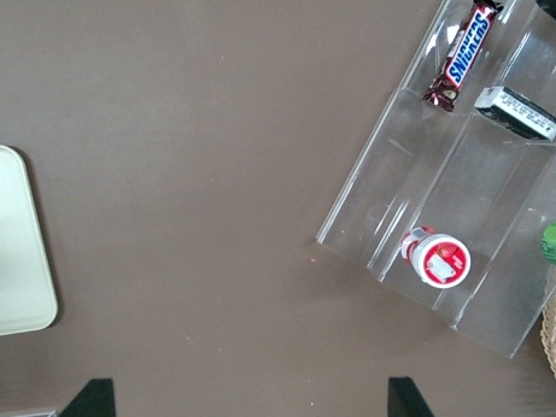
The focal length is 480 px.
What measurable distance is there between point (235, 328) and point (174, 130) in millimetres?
271

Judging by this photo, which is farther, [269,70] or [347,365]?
[347,365]

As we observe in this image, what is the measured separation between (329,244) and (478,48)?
282 mm

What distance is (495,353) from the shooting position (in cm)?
63.4

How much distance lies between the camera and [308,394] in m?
0.645

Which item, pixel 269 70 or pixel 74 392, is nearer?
pixel 269 70

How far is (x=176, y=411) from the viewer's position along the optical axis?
2.140 feet

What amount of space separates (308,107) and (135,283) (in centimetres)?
32.1

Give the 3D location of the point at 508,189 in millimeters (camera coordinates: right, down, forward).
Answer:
(286, -23, 593)

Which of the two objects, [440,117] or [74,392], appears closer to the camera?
[440,117]

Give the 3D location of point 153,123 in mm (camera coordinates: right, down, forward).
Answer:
(-156, -107, 607)

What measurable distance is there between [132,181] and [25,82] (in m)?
0.176

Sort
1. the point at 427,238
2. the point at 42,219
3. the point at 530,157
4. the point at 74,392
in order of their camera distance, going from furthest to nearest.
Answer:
1. the point at 74,392
2. the point at 42,219
3. the point at 530,157
4. the point at 427,238

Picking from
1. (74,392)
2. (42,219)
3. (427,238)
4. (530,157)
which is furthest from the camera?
(74,392)

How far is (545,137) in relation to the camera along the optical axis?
19.42 inches

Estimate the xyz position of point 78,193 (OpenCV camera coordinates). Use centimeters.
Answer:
(-25.5, -1.9, 62.0)

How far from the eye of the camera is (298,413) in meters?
0.649

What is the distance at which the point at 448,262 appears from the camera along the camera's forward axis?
42.8 cm

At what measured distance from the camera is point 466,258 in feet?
1.396

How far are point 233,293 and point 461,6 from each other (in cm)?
45.0

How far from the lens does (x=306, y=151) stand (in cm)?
60.7

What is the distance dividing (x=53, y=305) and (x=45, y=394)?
0.131 metres

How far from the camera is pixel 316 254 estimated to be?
0.621 metres
